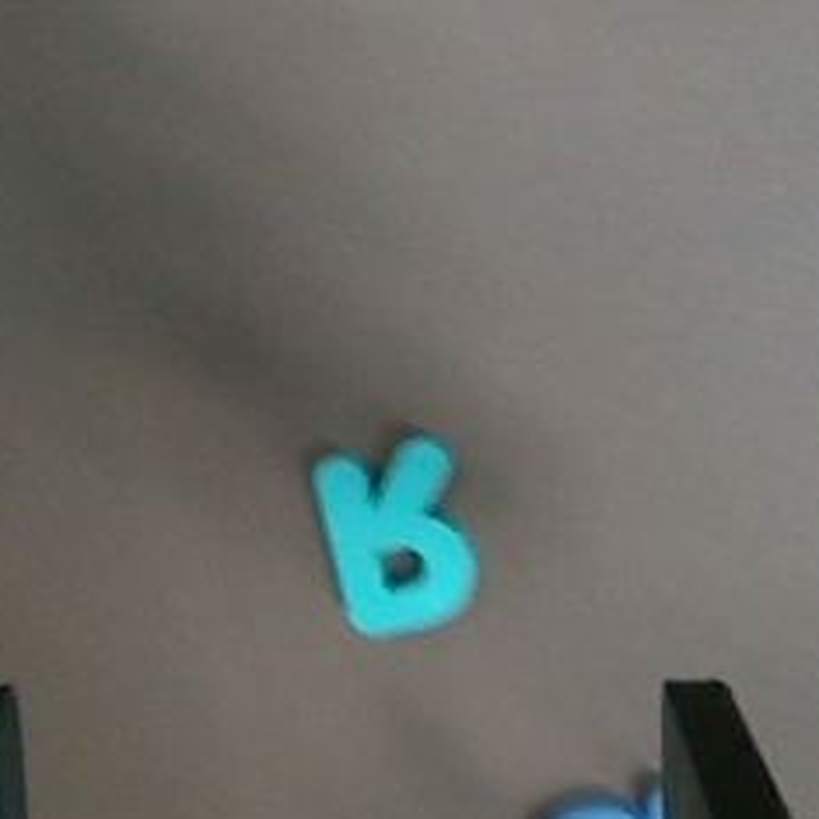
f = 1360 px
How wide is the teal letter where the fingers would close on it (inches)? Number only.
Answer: 1.0
